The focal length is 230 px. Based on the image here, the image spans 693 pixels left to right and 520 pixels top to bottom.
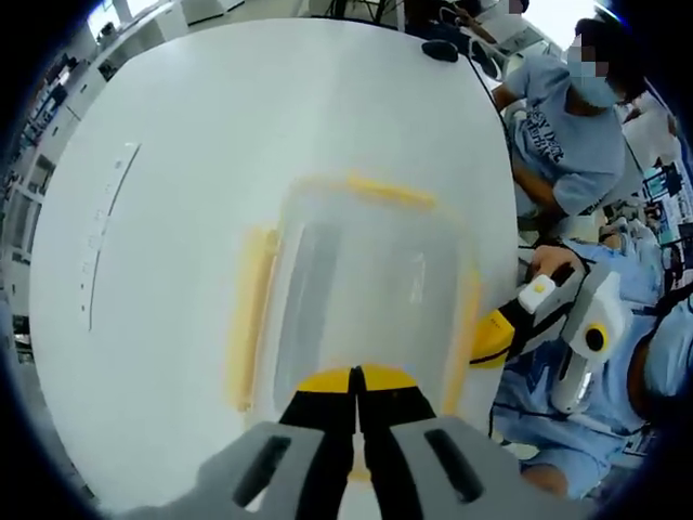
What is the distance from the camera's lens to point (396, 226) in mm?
219

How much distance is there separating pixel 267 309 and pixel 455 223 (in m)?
0.208

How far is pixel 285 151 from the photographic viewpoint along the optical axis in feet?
0.727

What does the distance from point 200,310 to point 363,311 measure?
158 millimetres

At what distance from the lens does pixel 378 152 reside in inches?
9.20

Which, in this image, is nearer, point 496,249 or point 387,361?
point 387,361

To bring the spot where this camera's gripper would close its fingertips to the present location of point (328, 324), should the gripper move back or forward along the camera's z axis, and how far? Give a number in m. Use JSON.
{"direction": "forward", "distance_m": 0.071}

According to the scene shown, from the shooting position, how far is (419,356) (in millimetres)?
198

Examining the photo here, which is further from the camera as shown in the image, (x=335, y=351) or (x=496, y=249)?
(x=496, y=249)

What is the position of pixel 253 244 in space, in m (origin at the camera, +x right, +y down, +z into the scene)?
(-0.092, -0.014, 0.201)

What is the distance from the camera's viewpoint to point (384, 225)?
21.8 cm

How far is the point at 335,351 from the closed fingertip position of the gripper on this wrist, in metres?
0.075

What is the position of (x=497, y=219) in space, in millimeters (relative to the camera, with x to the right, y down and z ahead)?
(179, -49, 237)

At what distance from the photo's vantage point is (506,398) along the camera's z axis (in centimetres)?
22.3

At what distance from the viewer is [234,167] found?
0.212 meters

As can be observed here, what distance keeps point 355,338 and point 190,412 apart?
20.8 cm

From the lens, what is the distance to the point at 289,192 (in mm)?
214

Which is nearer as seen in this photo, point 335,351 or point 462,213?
point 335,351

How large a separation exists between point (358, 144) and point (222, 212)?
0.164 metres

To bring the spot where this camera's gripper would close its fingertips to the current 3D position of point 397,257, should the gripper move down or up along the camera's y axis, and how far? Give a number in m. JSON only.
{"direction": "up", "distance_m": 0.052}

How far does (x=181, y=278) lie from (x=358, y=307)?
0.599 ft

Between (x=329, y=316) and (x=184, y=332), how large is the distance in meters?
0.152

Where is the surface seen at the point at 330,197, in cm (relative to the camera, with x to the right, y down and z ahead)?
(-2.1, -6.0, 21.7)

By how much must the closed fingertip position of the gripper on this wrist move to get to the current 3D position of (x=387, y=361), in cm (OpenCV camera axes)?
(3.5, 4.4, 7.0)

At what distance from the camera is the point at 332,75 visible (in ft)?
0.834
